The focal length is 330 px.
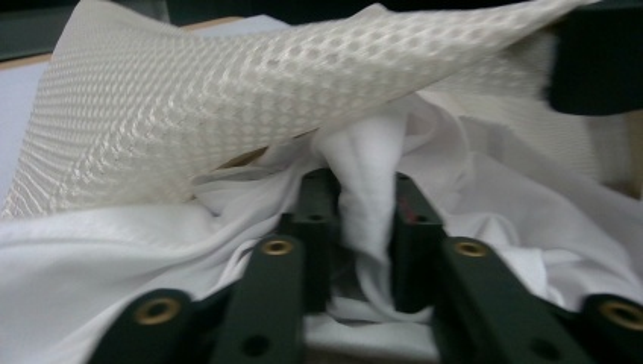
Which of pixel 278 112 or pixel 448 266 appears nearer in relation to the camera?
pixel 448 266

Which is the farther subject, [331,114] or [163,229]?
[163,229]

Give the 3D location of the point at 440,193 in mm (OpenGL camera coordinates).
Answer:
(46, -5, -126)

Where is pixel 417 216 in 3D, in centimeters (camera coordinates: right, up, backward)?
(2.2, -0.8, -7.5)

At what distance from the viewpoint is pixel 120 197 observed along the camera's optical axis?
110 millimetres

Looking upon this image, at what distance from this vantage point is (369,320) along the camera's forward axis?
80mm

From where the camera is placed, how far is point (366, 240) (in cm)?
8.0

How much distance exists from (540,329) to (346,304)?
0.141 ft

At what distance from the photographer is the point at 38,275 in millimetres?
100

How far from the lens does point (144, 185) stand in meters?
0.11

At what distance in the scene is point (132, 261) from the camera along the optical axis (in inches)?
3.99

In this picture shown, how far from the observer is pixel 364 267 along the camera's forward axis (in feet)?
0.26

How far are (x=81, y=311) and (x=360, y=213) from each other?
0.09 meters

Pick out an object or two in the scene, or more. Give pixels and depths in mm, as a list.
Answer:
- white garment (364, 188): 84 mm

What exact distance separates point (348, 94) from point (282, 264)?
44 millimetres

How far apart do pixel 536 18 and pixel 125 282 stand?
12.9cm

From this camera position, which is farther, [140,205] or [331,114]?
[140,205]

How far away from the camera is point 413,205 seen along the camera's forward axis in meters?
0.08
